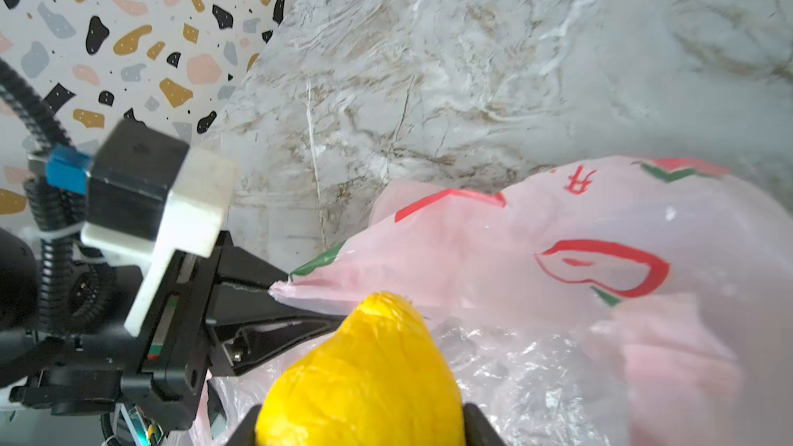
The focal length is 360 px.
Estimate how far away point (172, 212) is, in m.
0.129
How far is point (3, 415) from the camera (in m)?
0.587
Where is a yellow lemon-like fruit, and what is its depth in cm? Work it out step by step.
Pixel: (358, 371)
Opposite edges: (258, 416), (463, 416)
Span in the image = 463 − 258 = 205 px
Real span ≈ 4.6 cm
Distance = focal length × real span ÷ span in the image = 360 × 4.6 ÷ 205 = 8.1 cm
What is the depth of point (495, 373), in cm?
30.0
